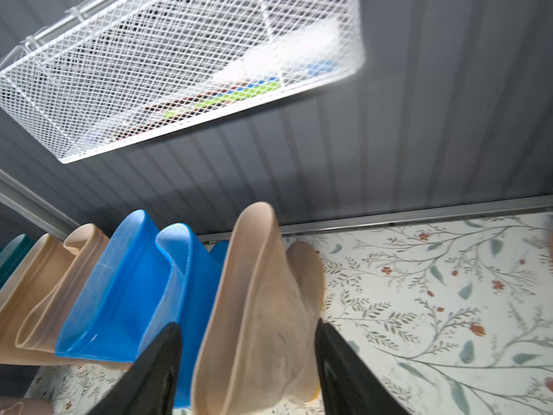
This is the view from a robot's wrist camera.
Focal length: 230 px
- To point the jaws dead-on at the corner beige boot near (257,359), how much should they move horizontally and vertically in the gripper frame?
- Right 5mm, then down 97mm.
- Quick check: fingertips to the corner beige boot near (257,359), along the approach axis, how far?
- 51mm.
